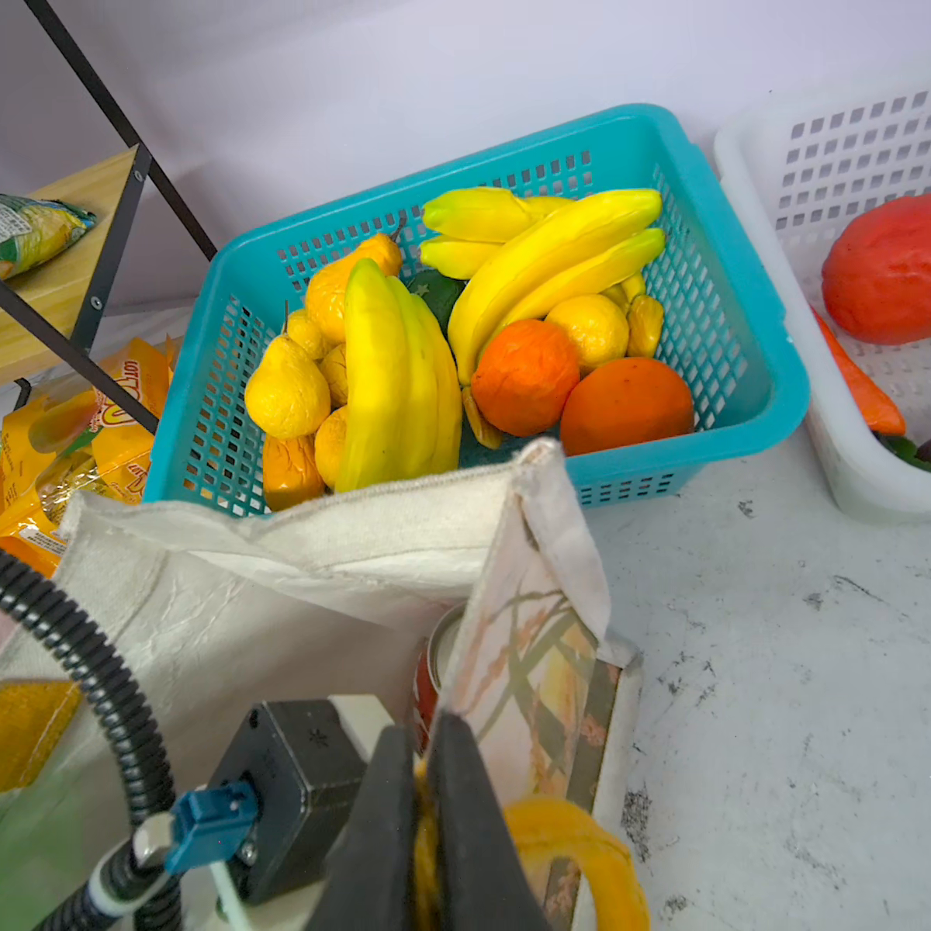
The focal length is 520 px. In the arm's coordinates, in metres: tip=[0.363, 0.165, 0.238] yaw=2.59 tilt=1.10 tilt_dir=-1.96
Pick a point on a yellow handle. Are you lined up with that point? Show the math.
Yellow handle: at (571, 839)
Going straight down, the gripper lands at: (549, 808)
Offset right in the image ≈ 0.023 m
Offset up in the image ≈ -0.013 m
Image right, in the arm's axes = (cos(yaw), sin(yaw)) = (cos(2.59), sin(2.59)) = (-0.852, 0.524)
Image up, in the arm's axes = (-sin(yaw), cos(yaw)) = (-0.524, -0.852)
Move = offset right × image right + offset up × image up = 0.023 × (-0.852, 0.524) + (-0.013) × (-0.524, -0.852) = (-0.013, 0.023) m
New position = tip + move = (0.363, 0.165) + (-0.013, 0.023) = (0.350, 0.188) m
Length of the move = √((-0.013)² + 0.023²) = 0.026 m
Lined up (within 0.02 m)? 0.026 ≥ 0.02, so no
